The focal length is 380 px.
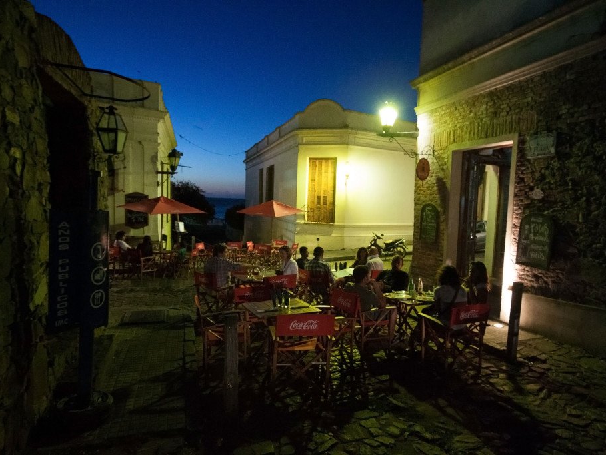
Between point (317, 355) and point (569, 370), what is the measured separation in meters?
3.76

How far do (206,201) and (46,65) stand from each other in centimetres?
2987

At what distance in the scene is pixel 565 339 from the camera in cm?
617

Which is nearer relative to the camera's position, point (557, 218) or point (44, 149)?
point (44, 149)

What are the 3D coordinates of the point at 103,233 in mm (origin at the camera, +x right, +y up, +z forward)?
(-1954, -62, 3774)

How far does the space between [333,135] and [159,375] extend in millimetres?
13005

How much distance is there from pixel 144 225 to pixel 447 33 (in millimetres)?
11573

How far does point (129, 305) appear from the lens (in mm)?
8220

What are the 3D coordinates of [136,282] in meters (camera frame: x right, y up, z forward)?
(-4.56, -1.51, 10.50)

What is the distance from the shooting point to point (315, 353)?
17.3ft

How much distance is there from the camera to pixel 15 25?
313cm

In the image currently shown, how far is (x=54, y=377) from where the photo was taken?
162 inches

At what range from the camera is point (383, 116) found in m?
8.83

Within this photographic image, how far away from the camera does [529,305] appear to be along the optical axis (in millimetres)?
6781

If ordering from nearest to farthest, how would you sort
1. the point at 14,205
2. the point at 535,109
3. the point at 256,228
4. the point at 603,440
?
the point at 14,205, the point at 603,440, the point at 535,109, the point at 256,228

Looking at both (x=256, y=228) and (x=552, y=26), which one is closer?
(x=552, y=26)

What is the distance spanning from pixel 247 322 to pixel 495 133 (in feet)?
20.3

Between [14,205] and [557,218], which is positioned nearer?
[14,205]

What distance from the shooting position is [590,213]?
587 cm

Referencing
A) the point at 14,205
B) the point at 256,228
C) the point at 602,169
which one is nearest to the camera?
the point at 14,205

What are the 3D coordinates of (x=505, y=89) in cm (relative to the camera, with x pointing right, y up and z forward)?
(404, 276, 733)

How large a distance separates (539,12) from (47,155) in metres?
8.10

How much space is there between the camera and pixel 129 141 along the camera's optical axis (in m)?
13.9
